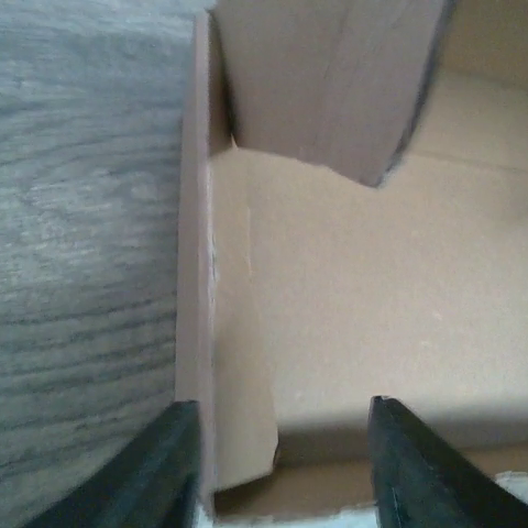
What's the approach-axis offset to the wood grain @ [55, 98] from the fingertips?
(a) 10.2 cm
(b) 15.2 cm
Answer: (b) 15.2 cm
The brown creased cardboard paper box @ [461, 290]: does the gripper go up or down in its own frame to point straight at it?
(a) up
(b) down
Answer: (b) down
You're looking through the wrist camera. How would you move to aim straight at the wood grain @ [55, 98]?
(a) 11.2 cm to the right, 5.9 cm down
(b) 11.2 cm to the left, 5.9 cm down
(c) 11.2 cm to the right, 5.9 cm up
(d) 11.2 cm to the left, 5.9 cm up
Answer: (d) 11.2 cm to the left, 5.9 cm up
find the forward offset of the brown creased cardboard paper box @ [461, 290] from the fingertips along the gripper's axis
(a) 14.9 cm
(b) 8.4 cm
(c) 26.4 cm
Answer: (a) 14.9 cm
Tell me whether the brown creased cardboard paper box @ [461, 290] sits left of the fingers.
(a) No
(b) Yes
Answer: (a) No
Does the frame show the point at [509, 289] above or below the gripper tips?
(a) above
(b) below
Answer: (a) above
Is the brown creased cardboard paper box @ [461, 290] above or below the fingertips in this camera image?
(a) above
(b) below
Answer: (a) above
